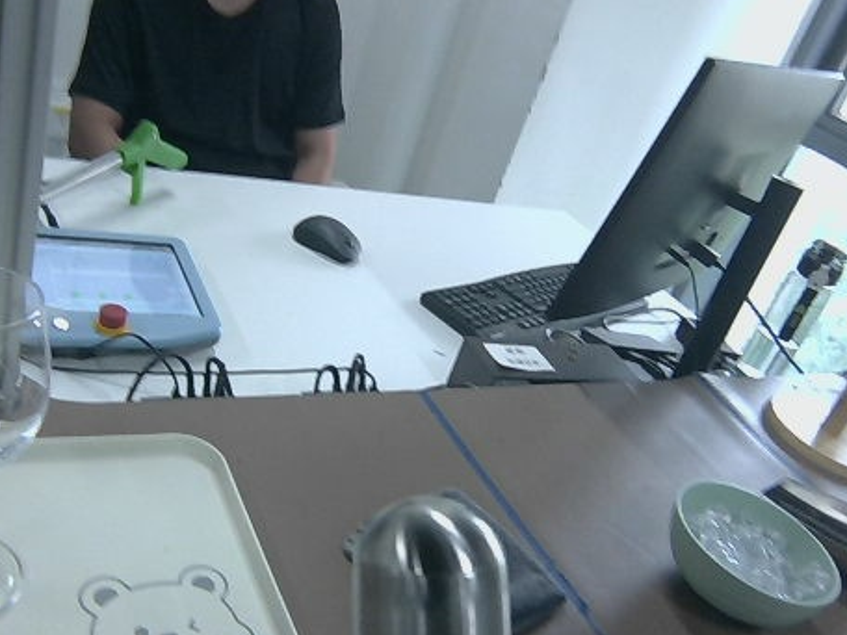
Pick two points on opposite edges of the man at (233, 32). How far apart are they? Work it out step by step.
Actual size ~ 45.8 cm
Edges: (90, 16), (341, 44)
Size in the image = sqrt((341 - 90)**2 + (44 - 16)**2) = 253 px
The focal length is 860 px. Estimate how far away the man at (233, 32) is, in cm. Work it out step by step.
Depth = focal length * actual size / size in the image = 860 * 45.8 / 253 = 155.7 cm
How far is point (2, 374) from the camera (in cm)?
41.7
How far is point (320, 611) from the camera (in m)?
0.570
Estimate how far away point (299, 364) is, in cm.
101.1
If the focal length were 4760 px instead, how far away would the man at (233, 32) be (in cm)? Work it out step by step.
Depth = focal length * actual size / size in the image = 4760 * 45.8 / 253 = 861.7 cm
